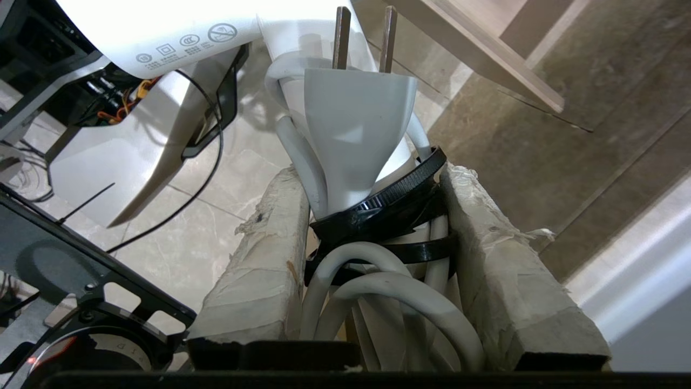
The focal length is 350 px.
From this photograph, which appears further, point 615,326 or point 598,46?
point 598,46

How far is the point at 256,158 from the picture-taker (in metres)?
0.962

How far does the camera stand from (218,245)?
1104 millimetres

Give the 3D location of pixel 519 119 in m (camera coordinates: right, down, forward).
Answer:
(0.325, -0.147, 0.654)

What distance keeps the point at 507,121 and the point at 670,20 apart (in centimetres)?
26.6

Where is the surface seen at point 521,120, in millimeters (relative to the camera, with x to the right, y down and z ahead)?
(324, -142, 648)

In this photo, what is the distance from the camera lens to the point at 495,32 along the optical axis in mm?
587

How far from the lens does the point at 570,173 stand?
492 millimetres

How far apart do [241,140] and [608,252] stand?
81.6 centimetres

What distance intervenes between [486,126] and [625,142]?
31.9cm

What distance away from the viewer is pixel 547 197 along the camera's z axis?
51.0 centimetres

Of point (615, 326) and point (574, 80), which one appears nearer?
point (615, 326)

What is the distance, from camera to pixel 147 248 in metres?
1.073

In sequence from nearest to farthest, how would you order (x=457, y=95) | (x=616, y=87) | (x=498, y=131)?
(x=616, y=87), (x=498, y=131), (x=457, y=95)

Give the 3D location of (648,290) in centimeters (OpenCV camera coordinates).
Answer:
(35.0, 11.0, 40.0)

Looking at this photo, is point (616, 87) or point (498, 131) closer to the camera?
point (616, 87)

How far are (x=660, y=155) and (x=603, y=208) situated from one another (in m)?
0.082

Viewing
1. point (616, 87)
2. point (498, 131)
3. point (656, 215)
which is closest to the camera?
point (656, 215)

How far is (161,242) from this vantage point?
106.5 centimetres

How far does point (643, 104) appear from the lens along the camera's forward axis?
443 millimetres

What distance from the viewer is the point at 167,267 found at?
111.4cm

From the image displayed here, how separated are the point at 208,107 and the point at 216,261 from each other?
612 millimetres

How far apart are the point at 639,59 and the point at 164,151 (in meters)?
0.787
